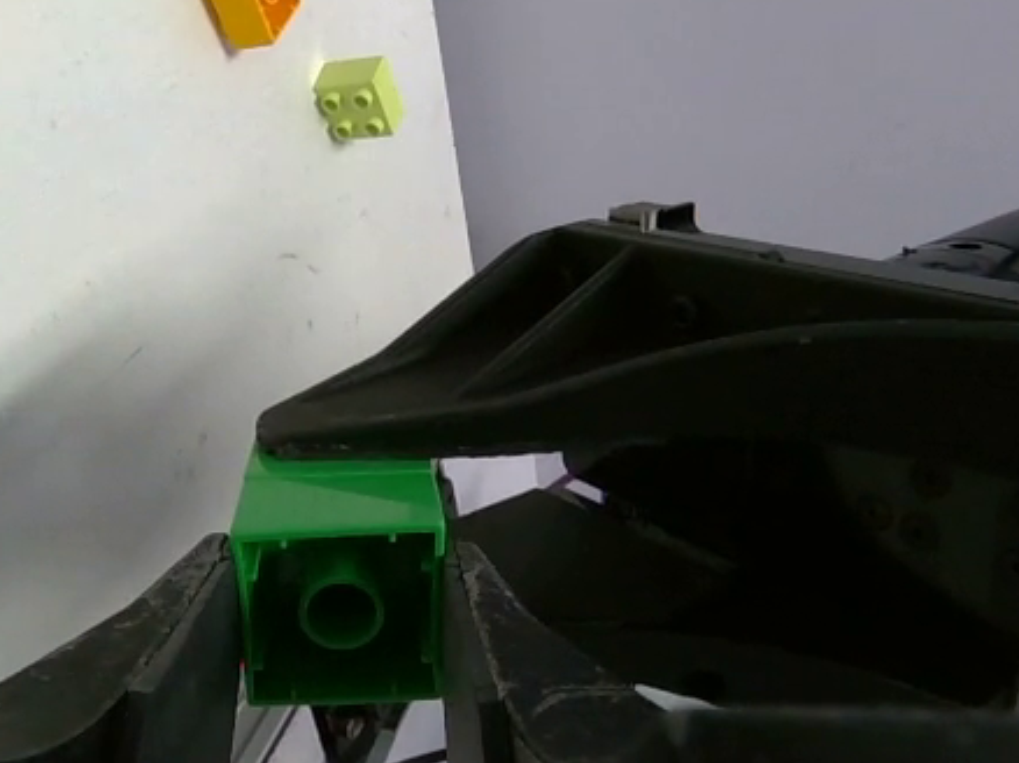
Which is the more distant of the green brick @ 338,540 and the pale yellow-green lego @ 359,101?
The pale yellow-green lego
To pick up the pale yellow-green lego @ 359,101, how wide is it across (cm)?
~4.0 cm
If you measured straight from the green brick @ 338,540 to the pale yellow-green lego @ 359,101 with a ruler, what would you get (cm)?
~34.3 cm
